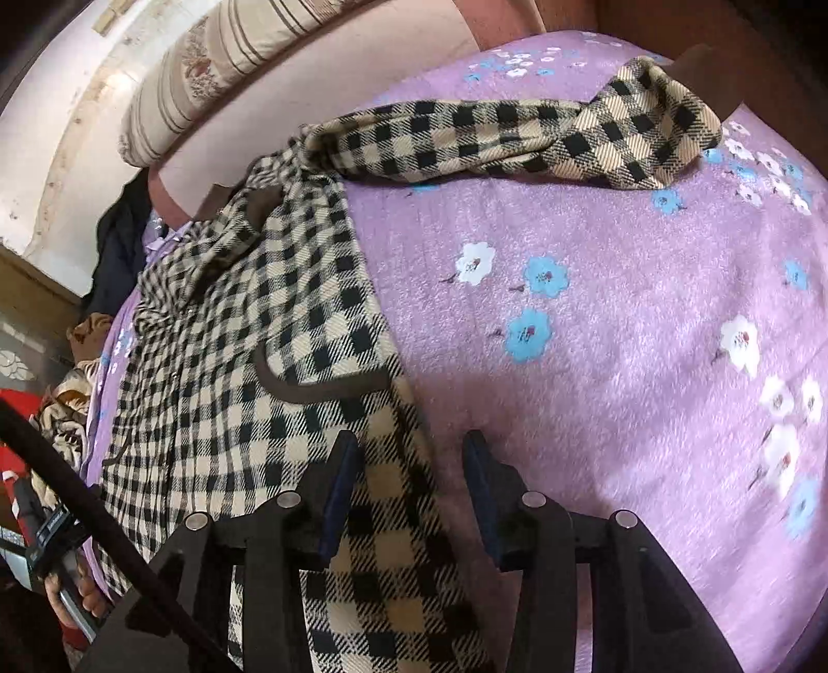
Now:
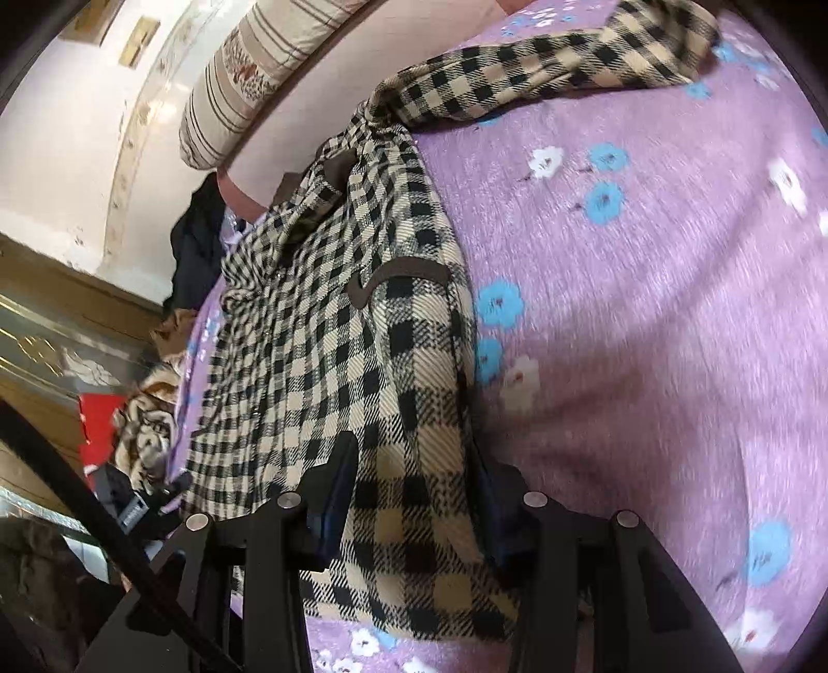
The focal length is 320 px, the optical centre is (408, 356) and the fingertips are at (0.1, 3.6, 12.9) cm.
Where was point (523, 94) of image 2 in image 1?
[470, 168]
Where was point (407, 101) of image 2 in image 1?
[343, 149]
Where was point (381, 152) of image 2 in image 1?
[308, 205]
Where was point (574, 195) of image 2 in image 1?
[497, 319]
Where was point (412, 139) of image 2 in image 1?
[343, 189]
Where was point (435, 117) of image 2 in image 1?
[370, 173]
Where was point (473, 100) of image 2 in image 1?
[413, 165]
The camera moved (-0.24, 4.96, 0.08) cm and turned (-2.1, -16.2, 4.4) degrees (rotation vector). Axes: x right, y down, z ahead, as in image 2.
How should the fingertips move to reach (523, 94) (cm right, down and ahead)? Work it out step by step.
Same point in image 1: (470, 168)
Lens distortion: too large to triangulate
Depth by eye ≈ 15.8 cm
Right of the camera ≈ 8.2 cm
Down from the camera ≈ -18.5 cm
Offset = (right, down, depth) - fingertips = (8.2, -18.5, 15.8) - (0.1, 3.6, 12.9) = (8.1, -22.1, 2.9) cm
Between the fingers? no
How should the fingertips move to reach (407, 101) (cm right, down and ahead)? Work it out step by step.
Same point in image 1: (343, 149)
Lens distortion: too large to triangulate
Depth by eye ≈ 21.1 cm
Right of the camera ≈ -0.1 cm
Down from the camera ≈ -22.0 cm
Offset = (right, down, depth) - fingertips = (-0.1, -22.0, 21.1) - (0.1, 3.6, 12.9) = (-0.2, -25.6, 8.2) cm
Between the fingers? no
